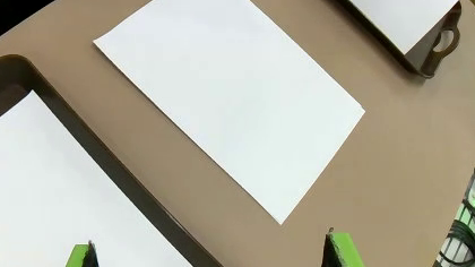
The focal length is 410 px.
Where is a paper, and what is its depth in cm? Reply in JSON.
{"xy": [206, 56], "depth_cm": 49.8}
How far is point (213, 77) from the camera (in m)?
0.488
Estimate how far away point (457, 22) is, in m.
0.689
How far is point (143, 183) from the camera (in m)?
0.418
